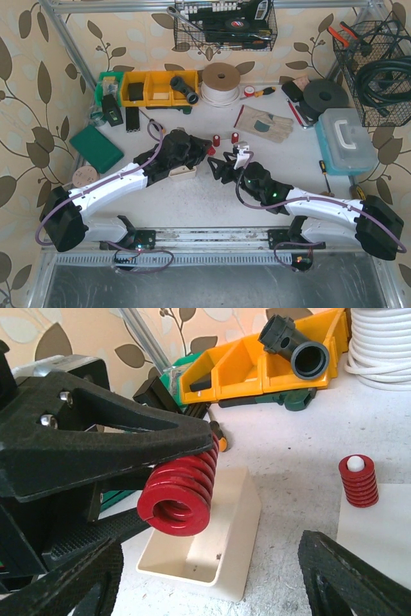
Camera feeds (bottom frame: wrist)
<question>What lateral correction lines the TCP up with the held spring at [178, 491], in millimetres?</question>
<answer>10mm to the left to line up with the held spring at [178, 491].</answer>
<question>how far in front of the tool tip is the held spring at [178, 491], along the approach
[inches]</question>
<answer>0.3in from the fingertips.</answer>
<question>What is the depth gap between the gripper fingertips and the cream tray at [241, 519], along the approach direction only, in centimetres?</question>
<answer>About 14.5cm.</answer>
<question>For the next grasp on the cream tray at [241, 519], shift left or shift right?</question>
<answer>Going by the photo, right.</answer>
